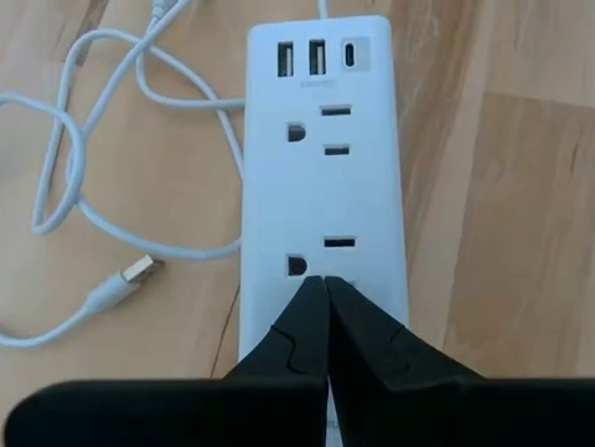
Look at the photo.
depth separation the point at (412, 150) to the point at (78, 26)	1.2 inches
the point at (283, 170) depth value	4.7 inches
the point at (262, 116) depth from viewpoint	4.8 inches
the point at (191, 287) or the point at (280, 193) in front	the point at (280, 193)
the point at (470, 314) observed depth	5.0 inches
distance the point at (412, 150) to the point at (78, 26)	6.1 inches
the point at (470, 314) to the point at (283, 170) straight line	2.9 inches
